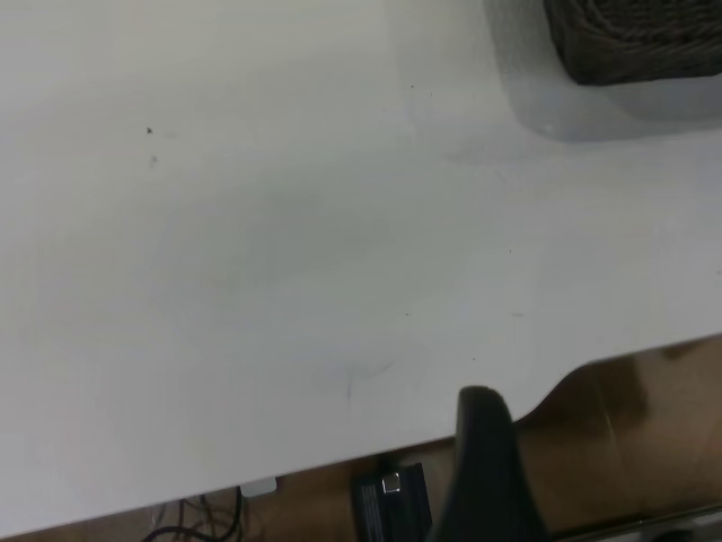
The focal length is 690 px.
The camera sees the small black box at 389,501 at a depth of 1088 millimeters.
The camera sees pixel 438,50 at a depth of 470 millimeters.
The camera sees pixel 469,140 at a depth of 451 millimeters.
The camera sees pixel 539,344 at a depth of 414 millimeters.
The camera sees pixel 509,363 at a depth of 411 millimeters.
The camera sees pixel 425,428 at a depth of 401 millimeters.
